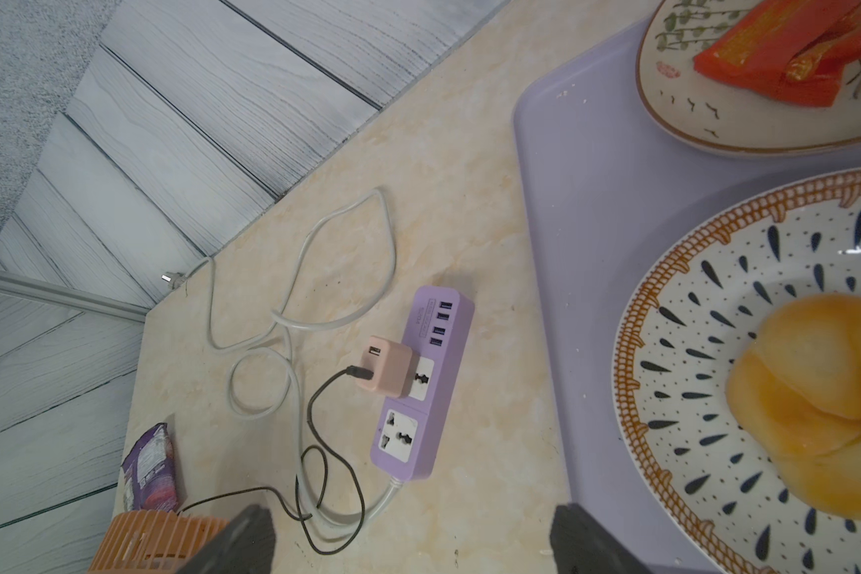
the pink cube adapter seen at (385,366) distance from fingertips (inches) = 7.3
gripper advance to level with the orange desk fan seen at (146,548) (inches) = 4.7
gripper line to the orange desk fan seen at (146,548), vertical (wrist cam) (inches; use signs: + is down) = +9.0
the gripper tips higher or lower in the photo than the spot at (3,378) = lower
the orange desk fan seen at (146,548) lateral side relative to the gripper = left
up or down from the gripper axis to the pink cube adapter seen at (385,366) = down
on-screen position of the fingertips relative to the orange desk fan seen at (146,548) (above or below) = above
